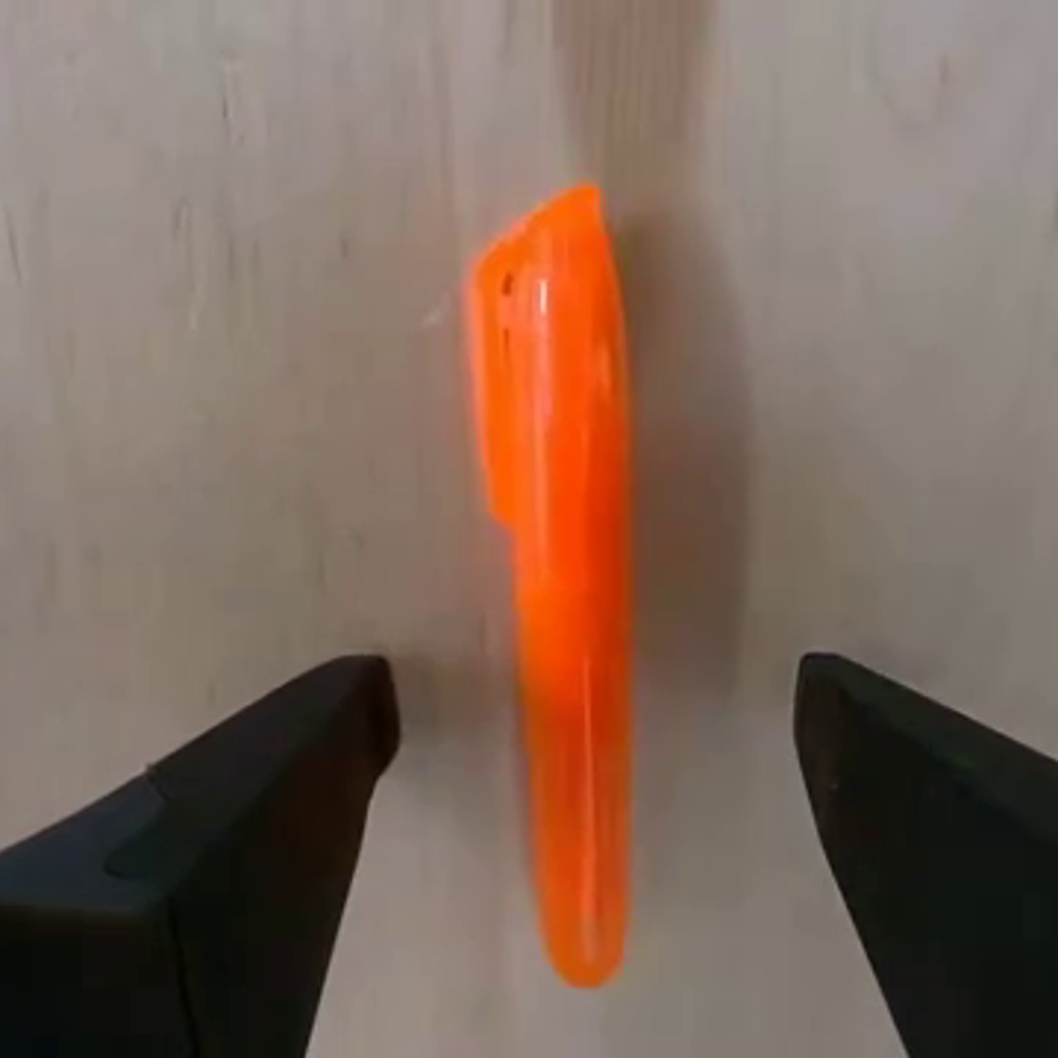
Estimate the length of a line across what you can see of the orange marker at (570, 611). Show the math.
Physical size ~ 7.1 cm
Opposite edges: (534, 208), (604, 981)
Apparent size = sqrt((604 - 534)**2 + (981 - 208)**2) = 776 px
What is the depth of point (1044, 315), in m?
0.080
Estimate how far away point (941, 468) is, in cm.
8.3
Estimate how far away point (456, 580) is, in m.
0.084
